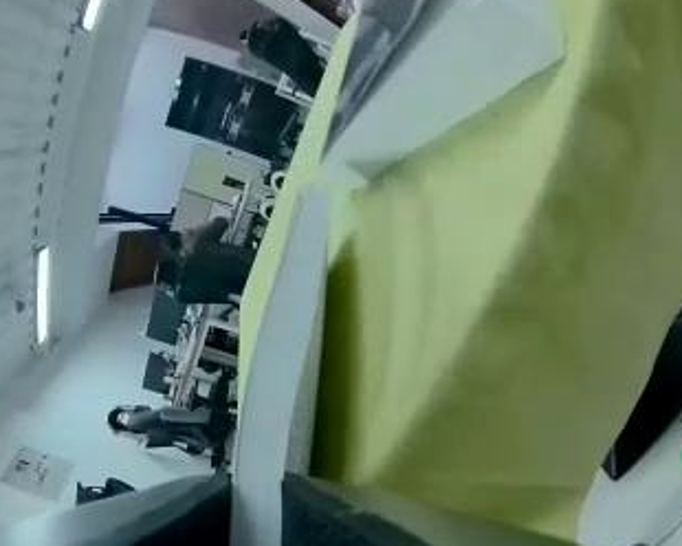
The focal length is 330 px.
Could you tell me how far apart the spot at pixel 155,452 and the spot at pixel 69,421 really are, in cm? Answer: ~107.8 cm
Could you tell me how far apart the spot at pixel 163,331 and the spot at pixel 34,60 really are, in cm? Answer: ~304.1 cm
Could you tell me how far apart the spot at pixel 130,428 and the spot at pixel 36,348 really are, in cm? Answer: ~274.5 cm
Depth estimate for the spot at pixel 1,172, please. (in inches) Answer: That's 80.2 in.
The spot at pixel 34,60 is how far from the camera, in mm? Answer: Approximately 1974 mm.
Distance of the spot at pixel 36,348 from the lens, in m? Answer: That's 3.211 m.
